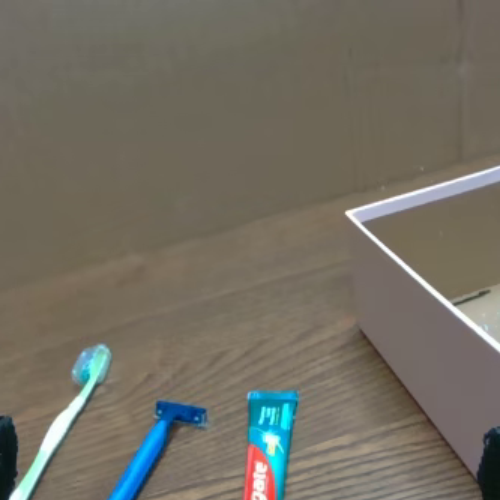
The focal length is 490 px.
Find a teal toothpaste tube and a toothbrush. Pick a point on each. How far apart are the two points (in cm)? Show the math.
Teal toothpaste tube: at (272, 406), depth ≈ 33.1 cm
Toothbrush: at (92, 362), depth ≈ 41.5 cm
Gap in the image plane ≈ 15.0 cm
Depth gap = 41.5 − 33.1 = 8.4 cm
Straight-line distance = √(gap in the image plane² + depth gap²) = √(15.0² + 8.4²) = 17.2 cm
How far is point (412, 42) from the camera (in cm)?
55.7
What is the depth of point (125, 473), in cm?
30.3
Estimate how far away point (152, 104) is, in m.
0.536
